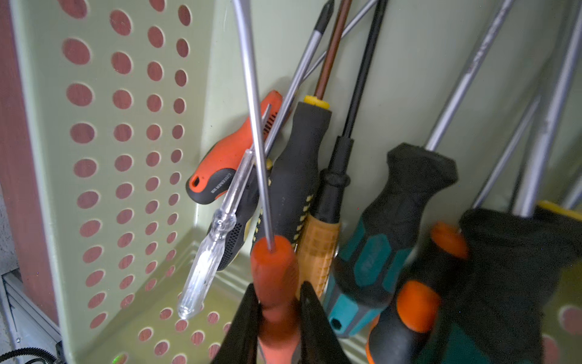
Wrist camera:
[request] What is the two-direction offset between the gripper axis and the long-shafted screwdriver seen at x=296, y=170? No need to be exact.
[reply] It's 1 centimetre right and 5 centimetres up in the gripper's frame.
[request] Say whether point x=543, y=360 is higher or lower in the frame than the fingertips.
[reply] In the frame, point x=543, y=360 appears lower than the fingertips.
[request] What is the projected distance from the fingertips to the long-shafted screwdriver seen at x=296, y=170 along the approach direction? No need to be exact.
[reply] The long-shafted screwdriver seen at x=296, y=170 is 3 centimetres ahead.
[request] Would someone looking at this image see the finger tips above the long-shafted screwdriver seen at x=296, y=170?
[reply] No.
